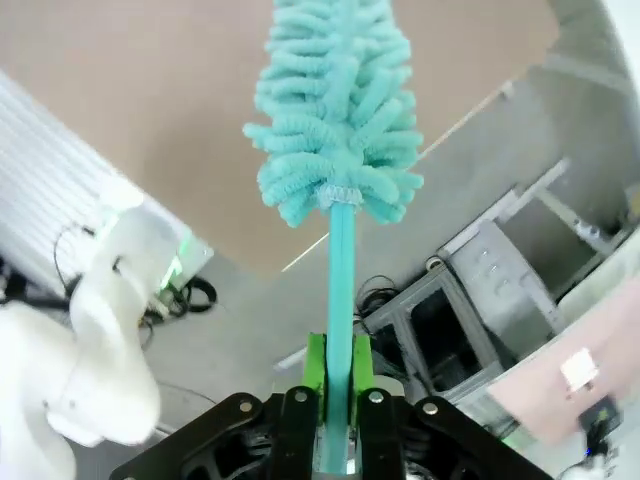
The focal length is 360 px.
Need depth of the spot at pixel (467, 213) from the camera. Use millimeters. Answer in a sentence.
That's 1499 millimeters.
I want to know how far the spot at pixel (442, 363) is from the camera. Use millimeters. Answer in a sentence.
The camera is 1350 millimeters from the spot at pixel (442, 363).
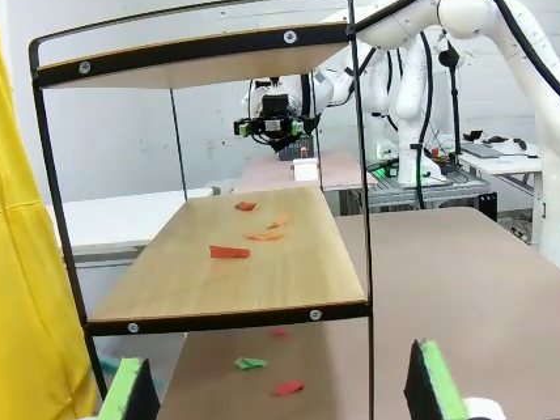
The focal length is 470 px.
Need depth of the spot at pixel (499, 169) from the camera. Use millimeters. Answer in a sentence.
That's 2020 millimeters.
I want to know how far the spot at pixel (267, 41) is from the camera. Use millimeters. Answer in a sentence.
The camera is 269 millimeters from the spot at pixel (267, 41).
